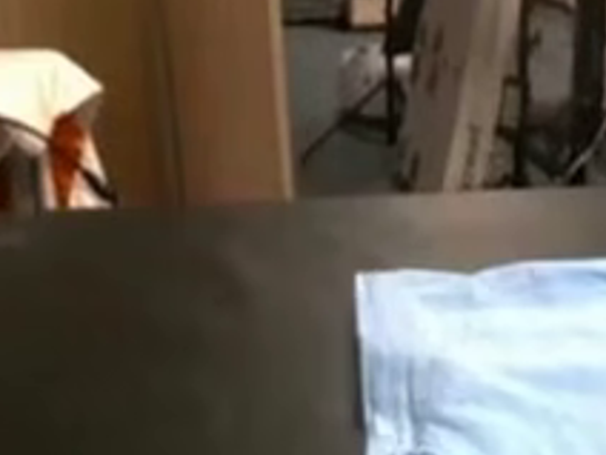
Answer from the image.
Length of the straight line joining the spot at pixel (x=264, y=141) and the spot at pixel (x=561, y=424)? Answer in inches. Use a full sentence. The direct distance between the spot at pixel (x=264, y=141) and the spot at pixel (x=561, y=424) works out to 48.6 inches.
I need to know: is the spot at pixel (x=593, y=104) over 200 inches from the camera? No
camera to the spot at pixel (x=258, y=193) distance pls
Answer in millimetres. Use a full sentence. The spot at pixel (x=258, y=193) is at a depth of 1606 millimetres.
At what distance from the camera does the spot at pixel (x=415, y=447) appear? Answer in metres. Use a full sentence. The spot at pixel (x=415, y=447) appears at a camera distance of 0.321 metres.
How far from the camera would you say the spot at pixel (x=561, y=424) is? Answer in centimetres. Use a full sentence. From the viewpoint of this photo, the spot at pixel (x=561, y=424) is 32.7 centimetres away.
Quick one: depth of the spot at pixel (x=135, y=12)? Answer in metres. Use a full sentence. The z-distance from the camera to the spot at pixel (x=135, y=12) is 1.857 metres.
